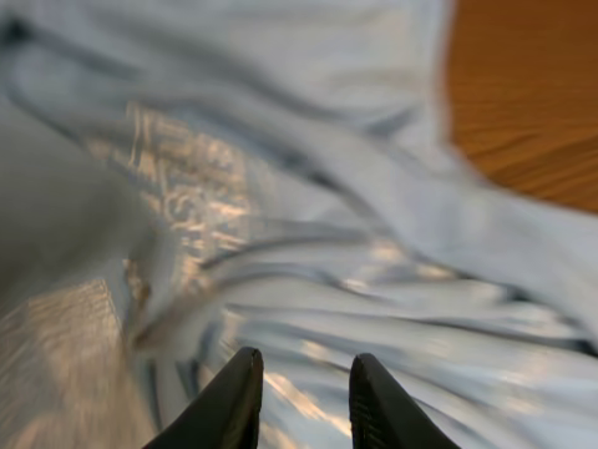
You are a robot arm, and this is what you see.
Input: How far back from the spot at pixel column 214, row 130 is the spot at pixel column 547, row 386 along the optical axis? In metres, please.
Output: 0.074 m
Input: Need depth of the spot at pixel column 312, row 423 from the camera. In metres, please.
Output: 0.177 m
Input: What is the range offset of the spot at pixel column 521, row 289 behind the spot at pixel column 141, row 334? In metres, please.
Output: 0.079 m
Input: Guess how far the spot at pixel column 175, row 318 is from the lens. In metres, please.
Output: 0.154 m
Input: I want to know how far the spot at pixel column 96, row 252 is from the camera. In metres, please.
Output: 0.143 m
